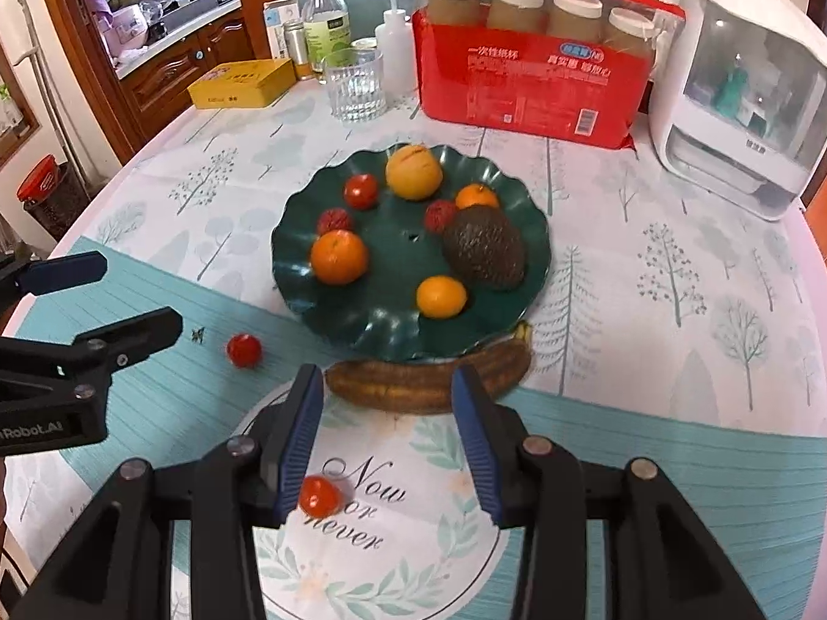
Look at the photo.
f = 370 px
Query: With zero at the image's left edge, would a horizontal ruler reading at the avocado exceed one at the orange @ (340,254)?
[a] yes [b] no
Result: [a]
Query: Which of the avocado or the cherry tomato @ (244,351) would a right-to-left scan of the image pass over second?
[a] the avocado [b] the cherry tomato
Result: [b]
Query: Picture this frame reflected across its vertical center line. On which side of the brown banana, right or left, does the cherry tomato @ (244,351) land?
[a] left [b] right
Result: [b]
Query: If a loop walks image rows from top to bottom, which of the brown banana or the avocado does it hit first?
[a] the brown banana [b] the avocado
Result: [b]
